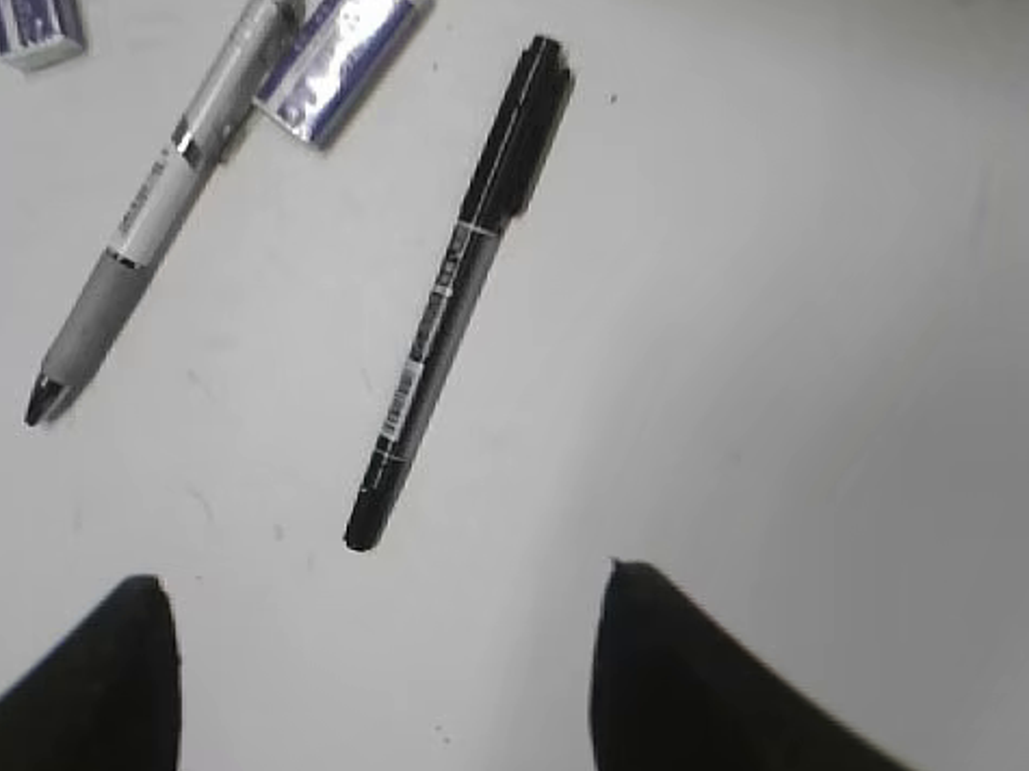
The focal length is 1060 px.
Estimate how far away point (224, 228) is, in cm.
28.0
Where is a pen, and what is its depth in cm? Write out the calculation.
Location: (520, 135)
Endpoints: (357, 551), (557, 43)
Apparent span = √((557 − 357)² + (551 − 43)²) = 546 px
Physical span ≈ 13.4 cm
Distance from the camera = focal length × physical span / apparent span = 1060 × 13.4 / 546 = 26.0 cm
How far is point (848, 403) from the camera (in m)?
0.254
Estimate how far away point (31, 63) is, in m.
0.284
